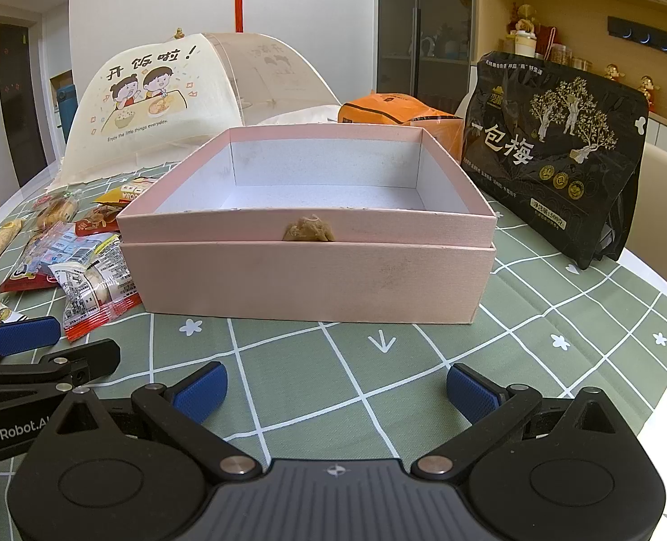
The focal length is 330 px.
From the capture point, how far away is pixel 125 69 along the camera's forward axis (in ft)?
1.448

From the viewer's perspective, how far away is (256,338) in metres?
0.173

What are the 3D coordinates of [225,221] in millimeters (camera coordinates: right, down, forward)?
(-51, -23, 152)

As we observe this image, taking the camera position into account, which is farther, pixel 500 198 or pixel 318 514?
pixel 500 198

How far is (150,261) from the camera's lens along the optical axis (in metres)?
0.164

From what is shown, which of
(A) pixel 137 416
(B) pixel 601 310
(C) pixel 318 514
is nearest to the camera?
(C) pixel 318 514

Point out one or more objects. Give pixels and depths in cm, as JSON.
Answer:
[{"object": "pink box", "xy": [307, 263], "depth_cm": 16.1}, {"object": "snacks", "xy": [84, 271], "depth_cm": 19.3}]

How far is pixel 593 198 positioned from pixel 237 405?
0.945 feet

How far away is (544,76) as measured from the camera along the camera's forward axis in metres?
0.230

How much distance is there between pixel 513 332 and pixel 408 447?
0.313 feet

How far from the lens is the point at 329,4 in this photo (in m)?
1.511

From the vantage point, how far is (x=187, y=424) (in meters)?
0.066

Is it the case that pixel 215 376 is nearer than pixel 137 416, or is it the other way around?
pixel 137 416

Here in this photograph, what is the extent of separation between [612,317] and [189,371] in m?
0.274

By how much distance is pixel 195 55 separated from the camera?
457 mm

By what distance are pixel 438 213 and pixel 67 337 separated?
23.3 centimetres

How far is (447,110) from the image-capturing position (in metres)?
1.393

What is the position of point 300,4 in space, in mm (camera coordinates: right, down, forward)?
(-189, -1531, 1469)
